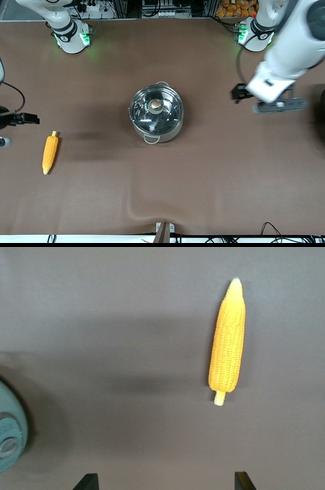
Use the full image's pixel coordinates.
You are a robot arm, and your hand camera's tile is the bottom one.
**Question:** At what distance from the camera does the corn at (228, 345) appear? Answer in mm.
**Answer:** Looks like 367 millimeters.

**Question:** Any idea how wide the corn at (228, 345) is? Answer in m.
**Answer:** Somewhere near 0.049 meters.

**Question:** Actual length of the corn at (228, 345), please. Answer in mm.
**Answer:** Maybe 211 millimeters.

